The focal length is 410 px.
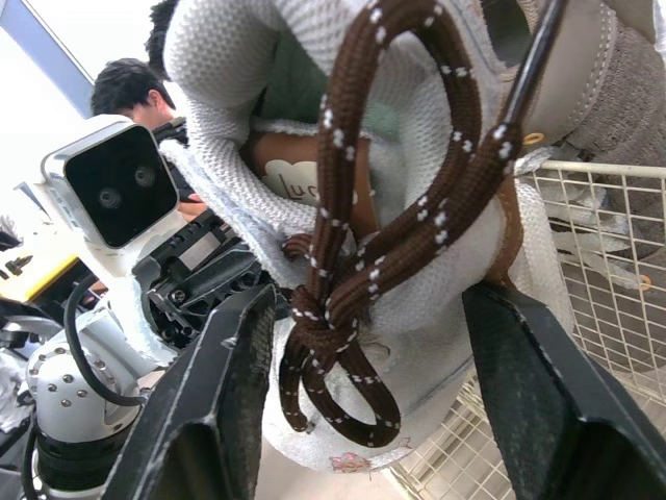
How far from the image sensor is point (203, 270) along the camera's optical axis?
0.520 ft

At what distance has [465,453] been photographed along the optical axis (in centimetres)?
27.9

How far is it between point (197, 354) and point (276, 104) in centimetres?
5.0

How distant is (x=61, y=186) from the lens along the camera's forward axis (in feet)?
0.49

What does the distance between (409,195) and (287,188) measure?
2.8 cm

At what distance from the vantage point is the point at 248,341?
0.248 feet

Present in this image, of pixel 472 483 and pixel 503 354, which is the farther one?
pixel 472 483

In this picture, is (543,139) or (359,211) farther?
(543,139)

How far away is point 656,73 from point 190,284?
19.4 centimetres

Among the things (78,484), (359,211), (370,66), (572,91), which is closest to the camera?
(370,66)

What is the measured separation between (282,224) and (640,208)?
0.15m

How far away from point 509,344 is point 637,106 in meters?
0.13

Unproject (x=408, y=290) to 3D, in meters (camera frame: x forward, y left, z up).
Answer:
(0.075, -0.014, -0.007)

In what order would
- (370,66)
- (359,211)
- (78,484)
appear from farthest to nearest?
1. (78,484)
2. (359,211)
3. (370,66)

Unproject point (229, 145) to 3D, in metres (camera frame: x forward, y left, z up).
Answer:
(0.083, 0.021, 0.022)

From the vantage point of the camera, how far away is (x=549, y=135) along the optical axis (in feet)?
0.51

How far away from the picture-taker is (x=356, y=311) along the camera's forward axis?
7.1 centimetres

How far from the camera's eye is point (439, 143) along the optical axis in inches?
2.63

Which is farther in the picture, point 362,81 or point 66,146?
point 66,146

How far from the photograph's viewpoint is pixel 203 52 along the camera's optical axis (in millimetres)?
66

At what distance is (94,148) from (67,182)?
0.68 inches

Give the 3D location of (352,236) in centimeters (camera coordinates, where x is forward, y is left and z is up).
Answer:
(7.5, -0.4, 0.3)

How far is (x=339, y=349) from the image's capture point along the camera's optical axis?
77 millimetres
